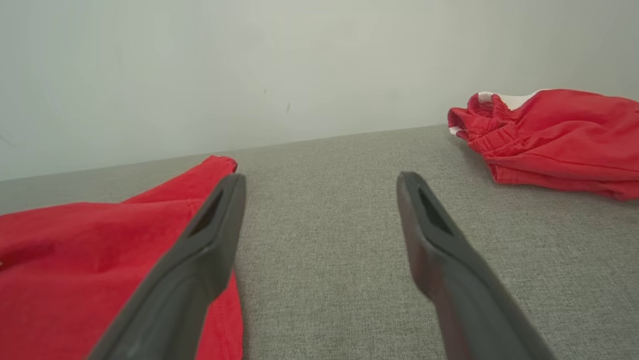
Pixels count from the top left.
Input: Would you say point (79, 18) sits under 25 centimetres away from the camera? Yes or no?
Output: No.
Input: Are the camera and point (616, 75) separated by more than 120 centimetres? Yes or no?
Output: No.
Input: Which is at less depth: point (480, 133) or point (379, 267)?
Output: Point (379, 267).
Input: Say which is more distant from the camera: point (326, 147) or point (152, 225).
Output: Point (326, 147).
